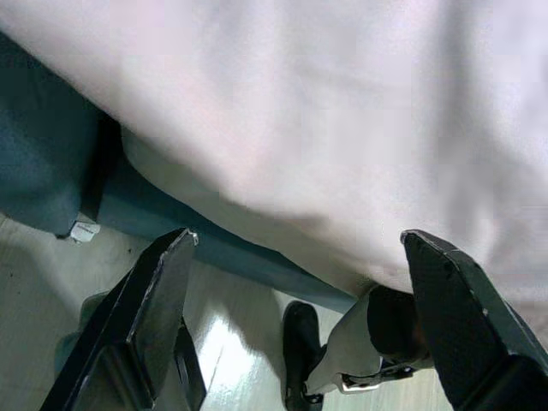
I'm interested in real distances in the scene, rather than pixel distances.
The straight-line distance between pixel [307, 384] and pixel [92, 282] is 38.7 cm.
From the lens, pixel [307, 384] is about 58.7 cm away.
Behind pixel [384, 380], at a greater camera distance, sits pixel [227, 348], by 23.3 cm.
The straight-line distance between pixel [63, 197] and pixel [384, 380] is 35.4 cm.
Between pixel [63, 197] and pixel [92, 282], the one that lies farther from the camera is pixel [92, 282].
